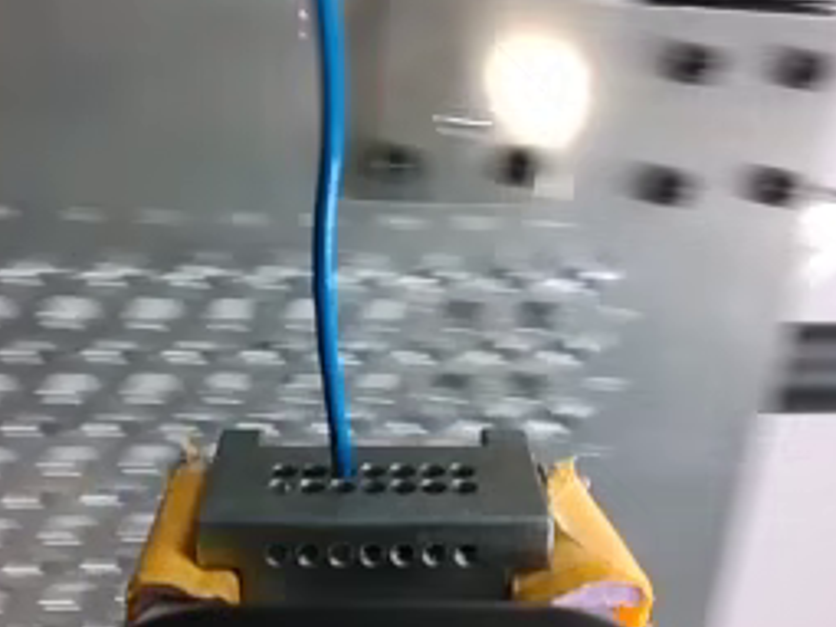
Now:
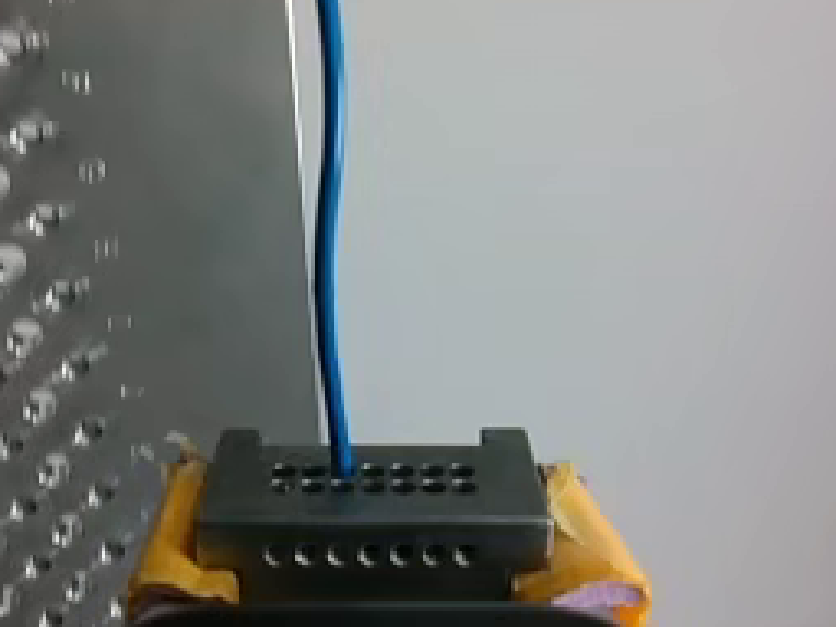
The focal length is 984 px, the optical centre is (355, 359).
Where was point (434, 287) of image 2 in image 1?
hidden
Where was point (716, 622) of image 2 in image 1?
out of view
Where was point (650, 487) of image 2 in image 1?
out of view
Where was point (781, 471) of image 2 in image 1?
out of view
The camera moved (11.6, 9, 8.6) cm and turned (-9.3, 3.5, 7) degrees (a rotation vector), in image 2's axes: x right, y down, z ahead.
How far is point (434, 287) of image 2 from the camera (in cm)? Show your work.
In image 1: hidden, so can't triangulate
Depth ≈ 98.6 cm
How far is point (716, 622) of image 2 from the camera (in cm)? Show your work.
In image 1: out of view, so can't triangulate
Depth ≈ 136.5 cm
